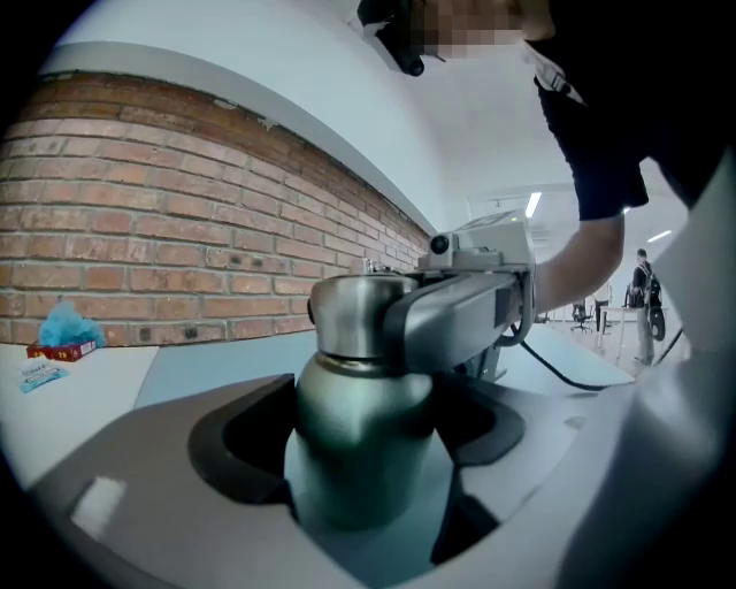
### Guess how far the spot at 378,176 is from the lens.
26.6in.

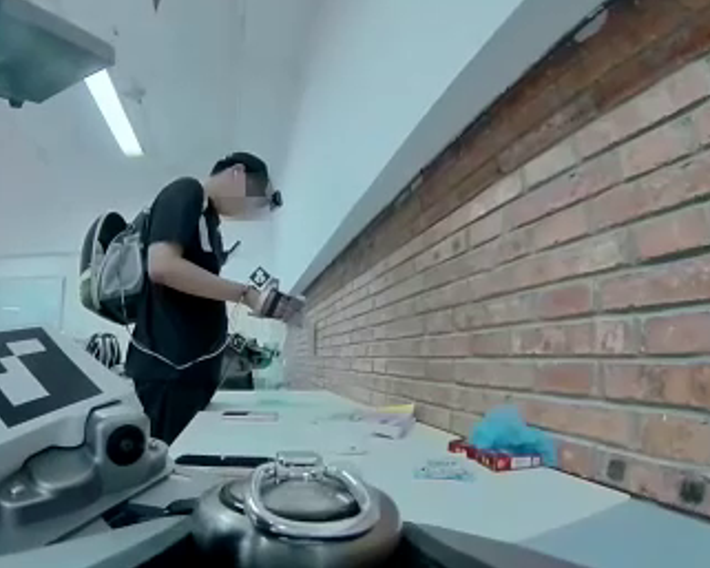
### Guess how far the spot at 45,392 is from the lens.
3.6in.

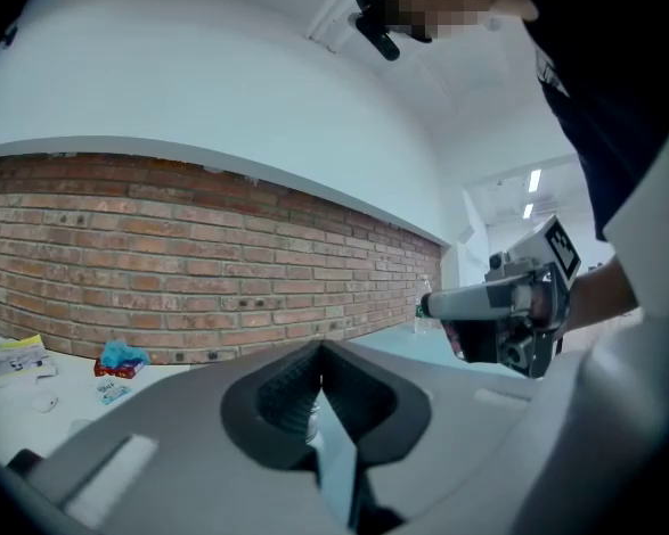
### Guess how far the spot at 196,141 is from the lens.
13.1in.

